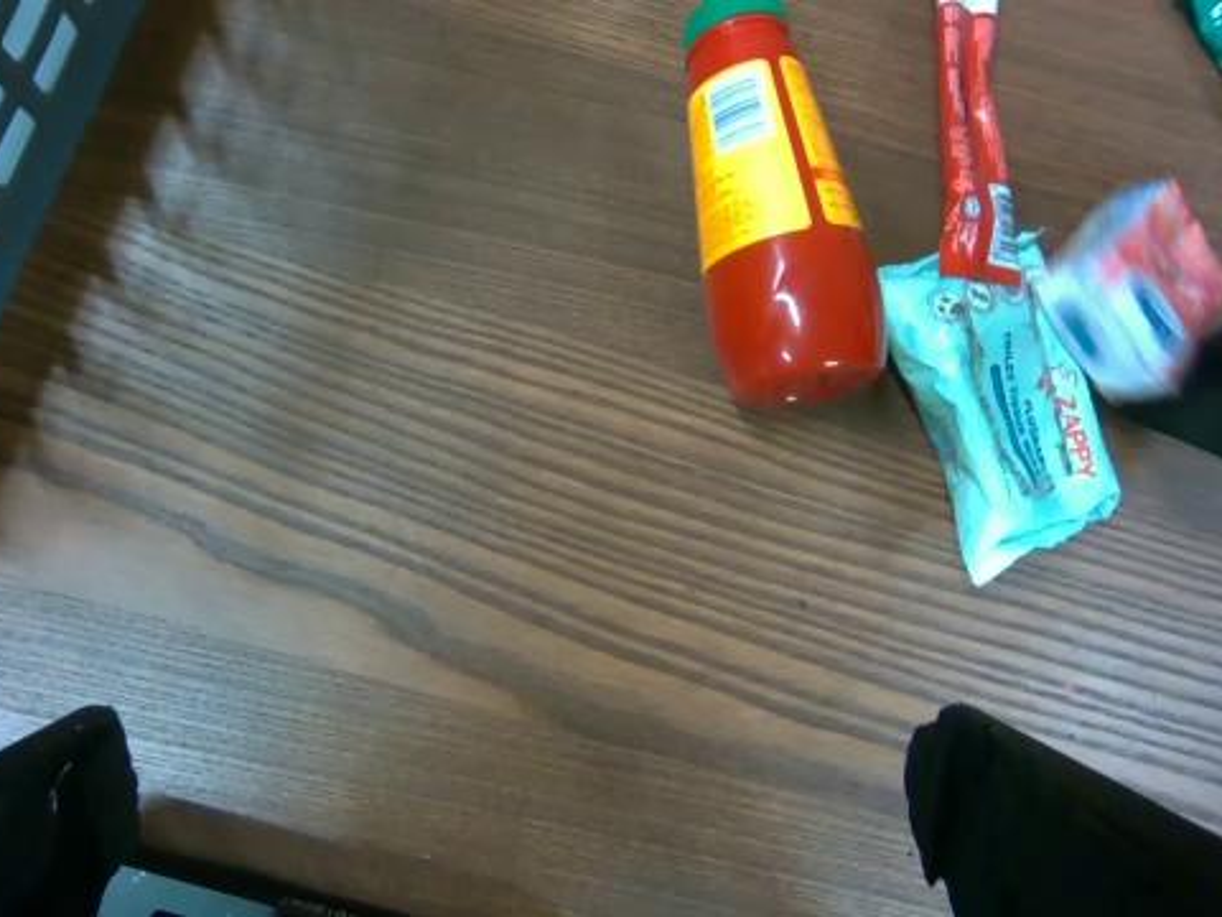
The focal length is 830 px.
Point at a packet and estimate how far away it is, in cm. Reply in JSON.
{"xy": [1144, 281], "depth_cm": 30.1}
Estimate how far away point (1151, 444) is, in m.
0.341
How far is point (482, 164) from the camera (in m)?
0.342
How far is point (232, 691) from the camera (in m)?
0.324
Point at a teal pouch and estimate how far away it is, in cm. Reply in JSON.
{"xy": [1017, 421], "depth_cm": 30.9}
